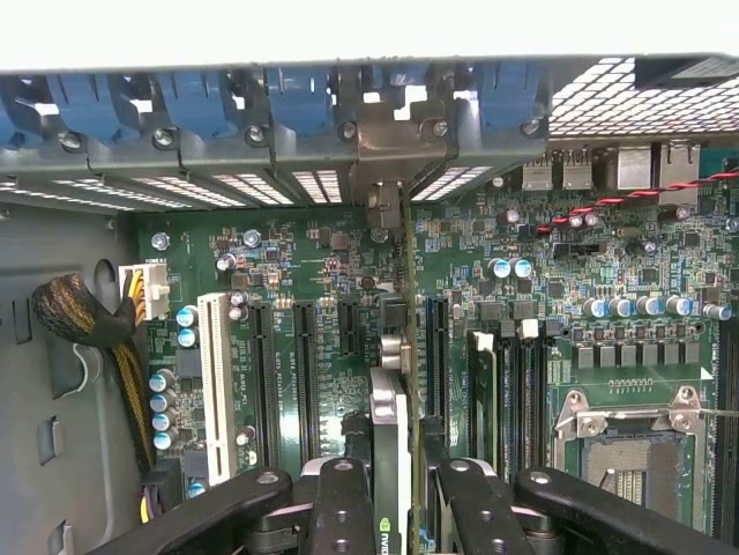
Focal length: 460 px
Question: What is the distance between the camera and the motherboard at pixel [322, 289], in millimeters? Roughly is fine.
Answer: 210 mm or so.

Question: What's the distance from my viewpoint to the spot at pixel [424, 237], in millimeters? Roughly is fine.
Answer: Its depth is about 210 mm.

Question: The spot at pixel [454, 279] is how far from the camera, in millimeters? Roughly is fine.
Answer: Roughly 212 mm from the viewpoint.

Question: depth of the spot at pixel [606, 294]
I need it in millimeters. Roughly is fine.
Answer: It's roughly 215 mm from the lens.

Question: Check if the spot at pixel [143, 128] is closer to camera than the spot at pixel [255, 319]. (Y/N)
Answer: Y

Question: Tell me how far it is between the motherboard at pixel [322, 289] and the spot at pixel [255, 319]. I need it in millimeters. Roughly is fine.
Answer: roughly 33 mm

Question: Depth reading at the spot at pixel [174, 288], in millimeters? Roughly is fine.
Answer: That's 208 mm.

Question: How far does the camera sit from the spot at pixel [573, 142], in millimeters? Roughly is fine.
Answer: Approximately 178 mm.

